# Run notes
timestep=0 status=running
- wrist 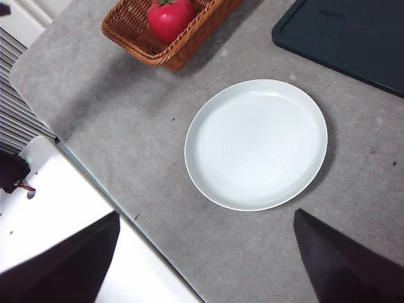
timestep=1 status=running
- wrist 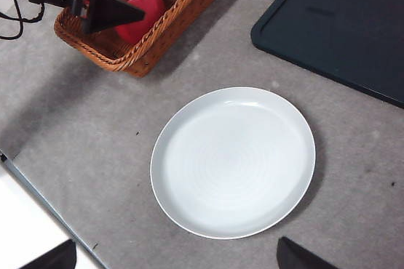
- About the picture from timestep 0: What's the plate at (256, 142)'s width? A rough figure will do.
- I'd say 186 mm.
